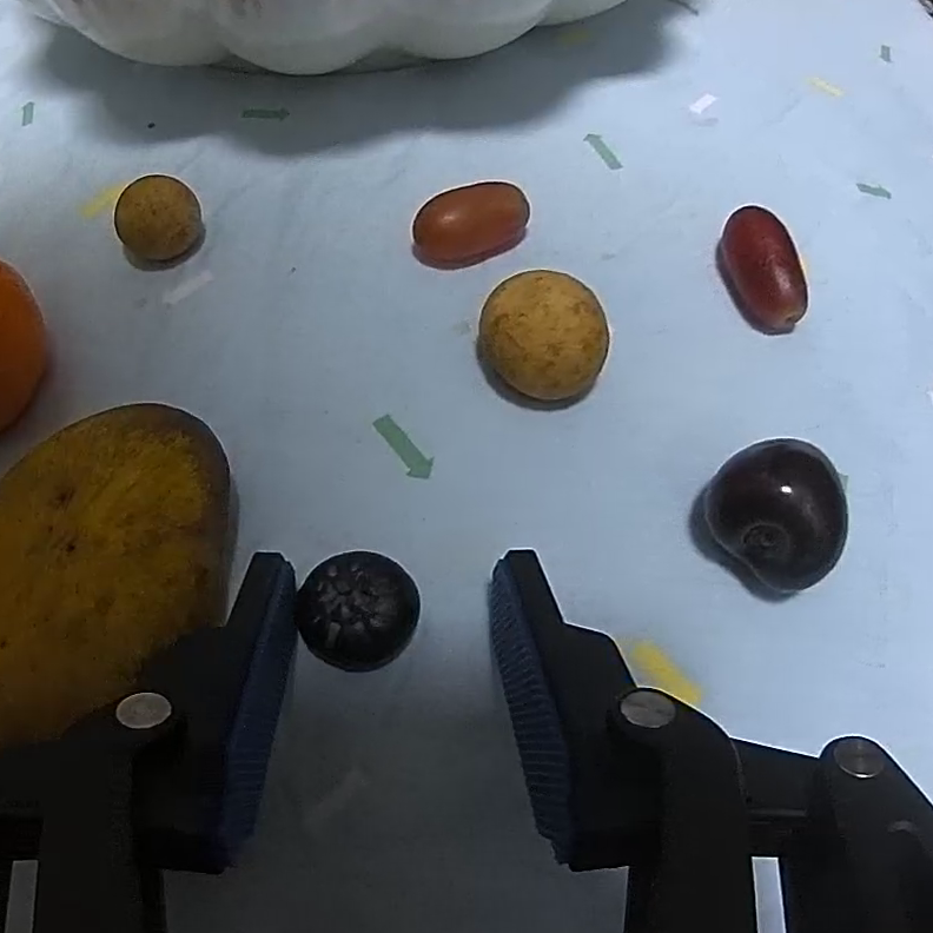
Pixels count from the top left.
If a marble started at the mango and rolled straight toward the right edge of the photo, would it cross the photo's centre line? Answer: yes
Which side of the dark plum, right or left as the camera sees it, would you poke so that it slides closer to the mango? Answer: right
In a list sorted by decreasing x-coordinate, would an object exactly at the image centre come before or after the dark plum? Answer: after
